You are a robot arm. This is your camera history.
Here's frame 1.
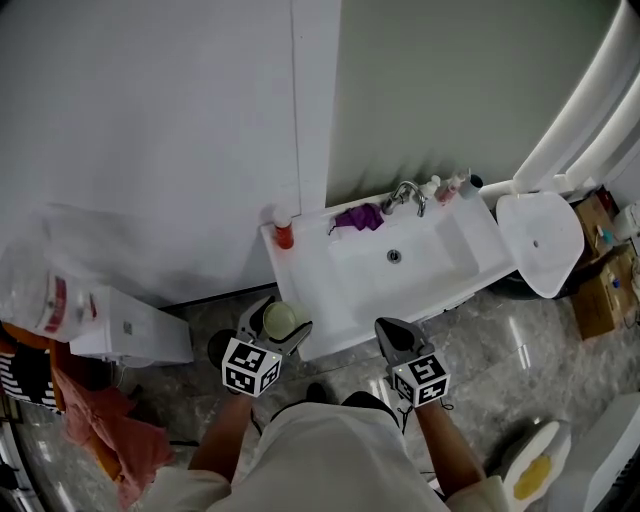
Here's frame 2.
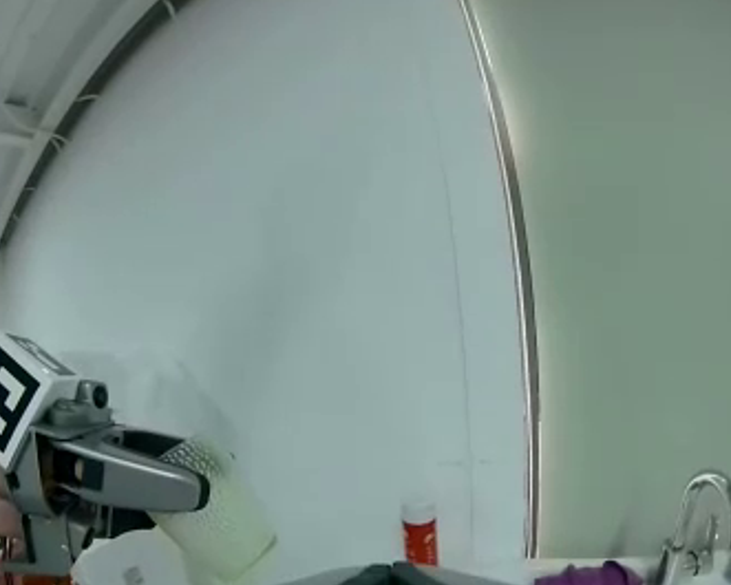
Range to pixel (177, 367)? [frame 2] Its depth is about 92.3 cm.
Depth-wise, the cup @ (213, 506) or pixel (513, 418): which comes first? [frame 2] The cup @ (213, 506) is nearer.
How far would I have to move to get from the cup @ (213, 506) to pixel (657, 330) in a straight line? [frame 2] It's about 81.4 cm.
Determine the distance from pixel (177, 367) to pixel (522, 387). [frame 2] Around 92.9 cm.
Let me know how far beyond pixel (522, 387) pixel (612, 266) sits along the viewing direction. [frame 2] 10.4 cm behind.
